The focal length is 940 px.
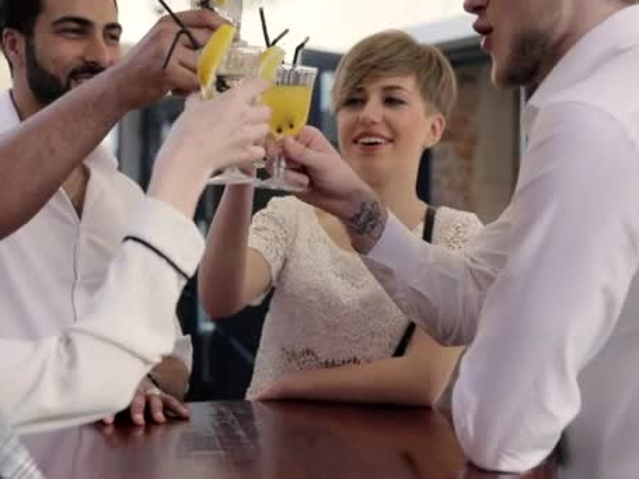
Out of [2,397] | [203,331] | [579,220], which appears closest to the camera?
[2,397]

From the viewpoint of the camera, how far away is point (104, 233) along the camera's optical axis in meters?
1.87

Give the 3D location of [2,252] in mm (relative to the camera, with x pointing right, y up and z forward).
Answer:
(-608, -26, 1771)

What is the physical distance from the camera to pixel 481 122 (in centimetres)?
485

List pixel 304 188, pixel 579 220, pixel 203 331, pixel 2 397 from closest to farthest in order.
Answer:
pixel 2 397 < pixel 579 220 < pixel 304 188 < pixel 203 331

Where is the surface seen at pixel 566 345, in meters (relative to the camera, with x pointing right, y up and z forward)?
(0.31, -0.13, 1.17)

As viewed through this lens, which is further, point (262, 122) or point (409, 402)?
point (409, 402)

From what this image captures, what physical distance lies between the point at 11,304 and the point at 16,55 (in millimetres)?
571

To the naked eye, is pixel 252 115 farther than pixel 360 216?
No

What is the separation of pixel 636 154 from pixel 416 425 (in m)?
0.62

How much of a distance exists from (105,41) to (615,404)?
124 centimetres

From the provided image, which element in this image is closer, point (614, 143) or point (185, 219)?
point (185, 219)

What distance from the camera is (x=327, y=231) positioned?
208 cm

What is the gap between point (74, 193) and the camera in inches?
75.6

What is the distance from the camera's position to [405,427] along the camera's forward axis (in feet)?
5.05

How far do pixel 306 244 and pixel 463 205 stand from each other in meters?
3.00

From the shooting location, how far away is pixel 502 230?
1658 mm

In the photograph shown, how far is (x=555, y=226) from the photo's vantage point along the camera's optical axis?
46.9 inches

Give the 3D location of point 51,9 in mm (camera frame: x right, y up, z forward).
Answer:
(-554, 476, 1914)

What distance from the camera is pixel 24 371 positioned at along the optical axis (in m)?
0.96

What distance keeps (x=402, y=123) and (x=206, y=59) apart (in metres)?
0.93

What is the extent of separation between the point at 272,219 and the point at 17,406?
1149mm

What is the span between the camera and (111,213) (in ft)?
6.23
